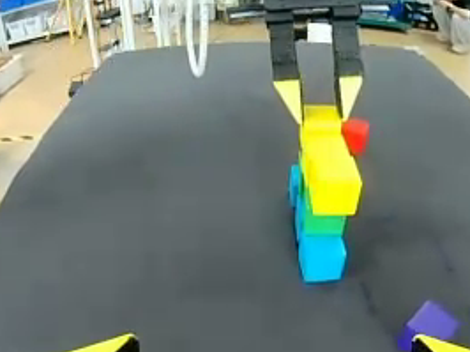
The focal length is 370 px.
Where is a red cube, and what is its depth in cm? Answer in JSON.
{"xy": [354, 130], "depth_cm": 41.3}
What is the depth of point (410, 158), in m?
0.430
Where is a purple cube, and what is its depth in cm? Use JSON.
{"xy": [432, 321], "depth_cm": 23.2}
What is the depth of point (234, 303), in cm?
27.2
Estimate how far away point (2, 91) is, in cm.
232.5
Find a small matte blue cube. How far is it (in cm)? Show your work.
Pixel: (322, 253)
Edge pixels: (299, 259), (345, 259)
Apparent span = 345 − 299 = 46 px
Physical span ≈ 3.5 cm
Depth = focal length × physical span ÷ apparent span = 370 × 3.5 ÷ 46 = 28.2 cm
